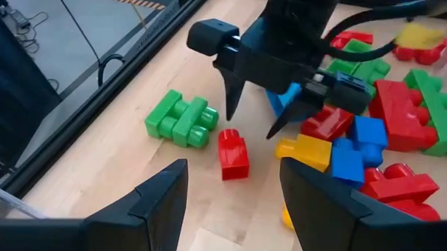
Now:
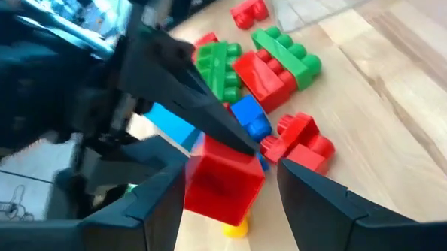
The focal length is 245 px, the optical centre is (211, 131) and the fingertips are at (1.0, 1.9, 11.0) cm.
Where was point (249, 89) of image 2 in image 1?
[384, 115]
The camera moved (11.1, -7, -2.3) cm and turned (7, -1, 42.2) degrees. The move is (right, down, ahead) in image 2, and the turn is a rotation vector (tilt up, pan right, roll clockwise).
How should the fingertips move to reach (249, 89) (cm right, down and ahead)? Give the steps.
Same point in image 1: (384, 115)
Lens distortion: small
Without the rotation = (384, 115) rotated by (-7, 1, -42.2) degrees = (340, 31)
Shift in x = 340 − 249 = 91 px
Pixels from centre = 340 − 211 = 129 px
Depth = (focal length × move right − pixels from centre × move ahead) ÷ shift = (245 × 11.1 − 129 × (-2.3)) ÷ 91 = (2719.5 − (-296.7)) ÷ 91 = 3016.2 ÷ 91 = 33.1 cm
Right of the camera = (x − centre x) × depth ÷ focal length = (249 − 211) × 33.1 ÷ 245 = 5.1 cm
Down from the camera = (y − centre y) × depth ÷ focal length = (89 − 131) × 33.1 ÷ 245 = -5.7 cm
Offset = (right, down, depth) − fingertips = (5.1, -5.7, 33.1) − (1.0, 1.9, 11.0) = (4.1, -7.6, 22.1) cm
Would closing now pinch that exact spot? no
